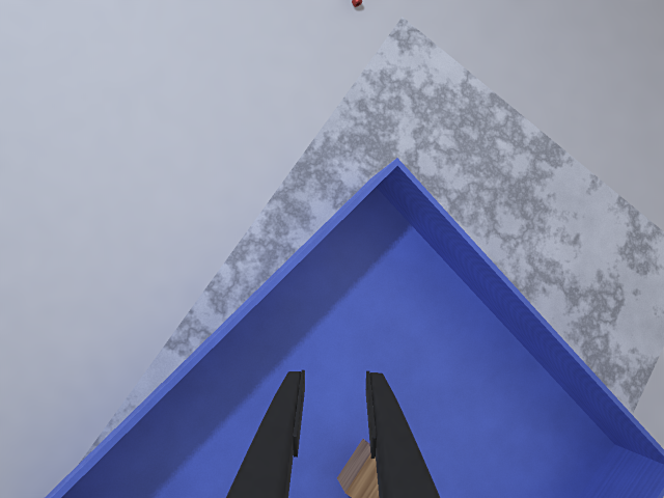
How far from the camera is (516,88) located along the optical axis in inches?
14.62

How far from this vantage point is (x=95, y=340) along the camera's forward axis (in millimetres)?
282

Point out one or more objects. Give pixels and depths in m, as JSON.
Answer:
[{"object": "bin", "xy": [406, 326], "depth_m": 0.327}, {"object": "block", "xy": [360, 473], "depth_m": 0.287}]

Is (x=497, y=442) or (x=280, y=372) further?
(x=497, y=442)

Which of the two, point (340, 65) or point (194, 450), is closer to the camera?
point (194, 450)

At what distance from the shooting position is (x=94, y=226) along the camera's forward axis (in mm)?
288

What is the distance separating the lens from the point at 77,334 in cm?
28.0

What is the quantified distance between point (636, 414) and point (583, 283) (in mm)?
120

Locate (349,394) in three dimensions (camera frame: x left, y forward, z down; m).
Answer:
(-0.012, 0.313, 0.104)

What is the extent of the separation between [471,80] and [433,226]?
141 mm

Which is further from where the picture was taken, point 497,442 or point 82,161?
point 497,442

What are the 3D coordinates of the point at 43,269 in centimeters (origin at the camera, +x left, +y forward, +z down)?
(18.4, 27.9, 1.3)

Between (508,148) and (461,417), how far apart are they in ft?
0.718

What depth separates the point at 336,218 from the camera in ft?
0.885

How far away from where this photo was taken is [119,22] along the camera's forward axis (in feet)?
0.993

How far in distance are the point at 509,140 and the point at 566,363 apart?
18.1 cm

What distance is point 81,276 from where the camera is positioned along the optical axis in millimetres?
284

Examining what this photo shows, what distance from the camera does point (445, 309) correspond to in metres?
0.336
